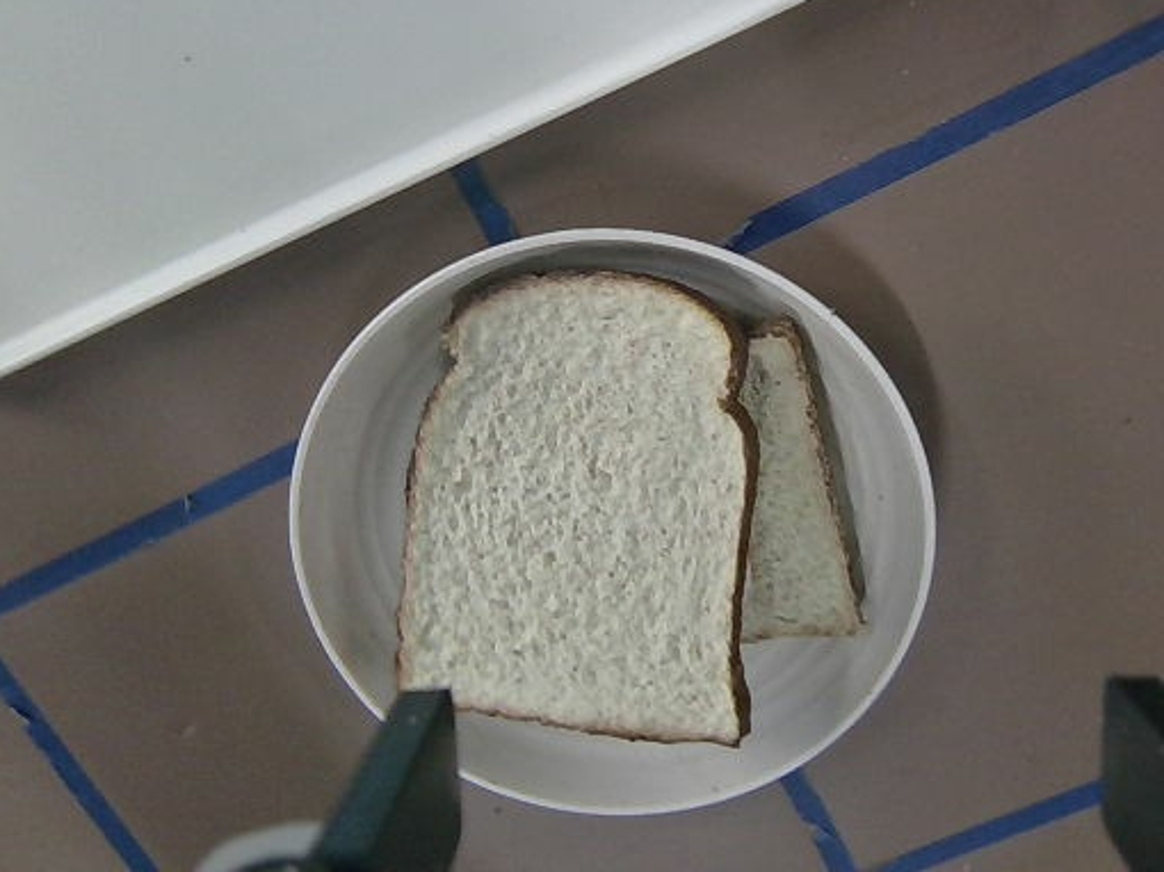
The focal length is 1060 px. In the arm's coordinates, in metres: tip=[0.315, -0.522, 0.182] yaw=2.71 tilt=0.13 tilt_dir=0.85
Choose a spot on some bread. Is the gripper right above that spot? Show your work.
Bread: pixel (580, 485)
Where the gripper would land: (755, 414)
Error right in the image ≈ -0.051 m
Error up in the image ≈ -0.020 m
Image right, in the arm's axes = (cos(yaw), sin(yaw)) = (cos(2.71), sin(2.71)) = (-0.908, 0.418)
Image up, in the arm's axes = (-sin(yaw), cos(yaw)) = (-0.418, -0.908)
Move = error right * image right + error up * image up = -0.051 * (-0.908, 0.418) + (-0.020) * (-0.418, -0.908) = (0.055, -0.003) m
New position = tip + move = (0.315, -0.522) + (0.055, -0.003) = (0.370, -0.525) m
Distance to move = sqrt(0.055^2 + (-0.003)^2) = 0.055 m
Lined up (within 0.02 m)? 0.055 >= 0.02, so no
